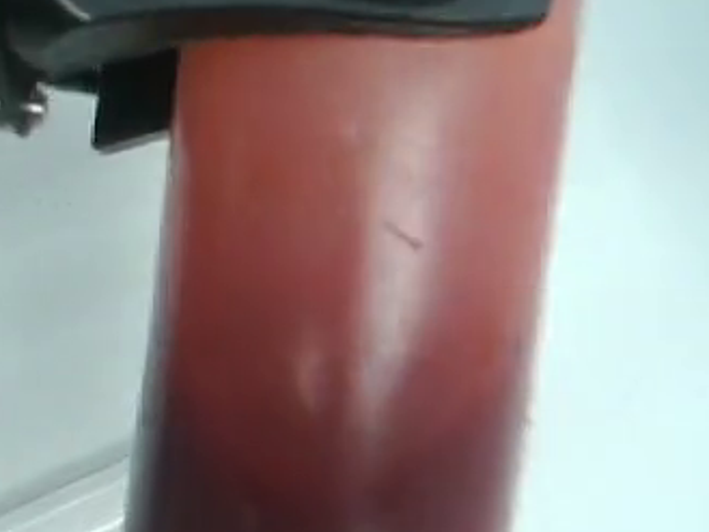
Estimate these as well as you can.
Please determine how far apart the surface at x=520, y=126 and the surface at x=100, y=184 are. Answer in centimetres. Around 31.8 centimetres.
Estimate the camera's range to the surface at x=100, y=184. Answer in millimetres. Roughly 416 millimetres.
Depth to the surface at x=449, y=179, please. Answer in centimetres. 11.7 centimetres.
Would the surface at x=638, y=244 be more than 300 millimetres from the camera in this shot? Yes
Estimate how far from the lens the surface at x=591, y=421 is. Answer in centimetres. 39.1 centimetres, roughly.
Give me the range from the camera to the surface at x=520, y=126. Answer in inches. About 4.8 inches from the camera.
